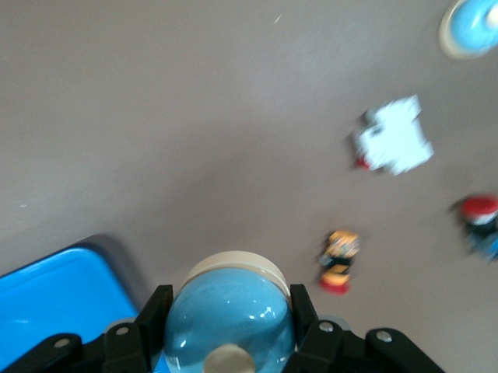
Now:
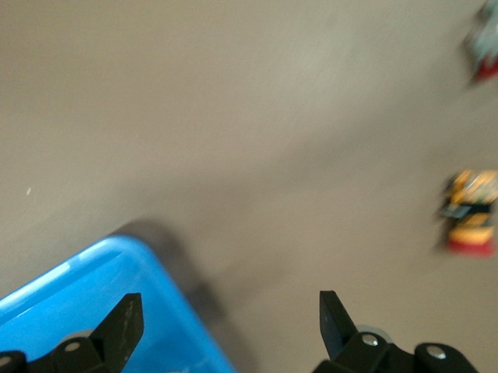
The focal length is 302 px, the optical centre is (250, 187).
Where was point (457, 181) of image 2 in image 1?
[331, 238]
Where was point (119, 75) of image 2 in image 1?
[90, 133]
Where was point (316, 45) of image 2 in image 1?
[235, 127]
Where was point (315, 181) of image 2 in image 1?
[228, 223]
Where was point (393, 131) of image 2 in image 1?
[289, 195]
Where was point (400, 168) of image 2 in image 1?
[292, 221]
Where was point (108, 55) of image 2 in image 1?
[83, 118]
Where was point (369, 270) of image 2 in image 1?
hidden
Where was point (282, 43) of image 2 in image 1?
[210, 123]
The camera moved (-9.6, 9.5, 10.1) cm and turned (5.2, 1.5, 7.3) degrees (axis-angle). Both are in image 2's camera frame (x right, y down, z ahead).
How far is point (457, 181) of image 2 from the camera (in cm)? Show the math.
In image 1: (331, 238)
Lens distortion: small
With the camera's turn undone = (331, 238) rotated by (-5.2, -1.5, -7.3) degrees = (332, 256)
Shift in x = 332 - 457 = -125 px
Pixels from centre = 332 - 250 = 82 px
Depth = (focal length * move right - pixels from centre * move ahead) / shift = (302 * (-9.6) - 82 * 10.1) / (-125) = (-2899.2 - 828.2) / (-125) = -3727.4 / (-125) = 29.8 cm
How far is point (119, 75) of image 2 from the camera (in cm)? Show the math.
In image 1: (90, 133)
Lens distortion: small
With the camera's turn undone = (90, 133) rotated by (-5.2, -1.5, -7.3) degrees = (77, 182)
Shift in y = 182 - 75 = 107 px
Pixels from centre = 182 - 187 = -5 px
Depth = (focal length * move down - pixels from centre * move ahead) / shift = (302 * 9.5 - (-5) * 10.1) / 107 = (2869 - (-50.5)) / 107 = 2919.5 / 107 = 27.3 cm
